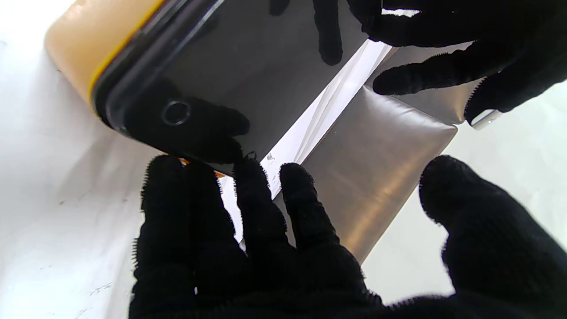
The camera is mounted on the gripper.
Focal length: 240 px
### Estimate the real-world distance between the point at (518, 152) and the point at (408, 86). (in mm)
roughly 352 mm

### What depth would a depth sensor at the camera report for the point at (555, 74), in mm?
I'd estimate 103 mm.

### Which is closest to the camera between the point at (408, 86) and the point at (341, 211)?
the point at (408, 86)

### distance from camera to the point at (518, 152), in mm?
Close to 379 mm.

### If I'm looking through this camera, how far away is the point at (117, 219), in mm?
198 mm or so.

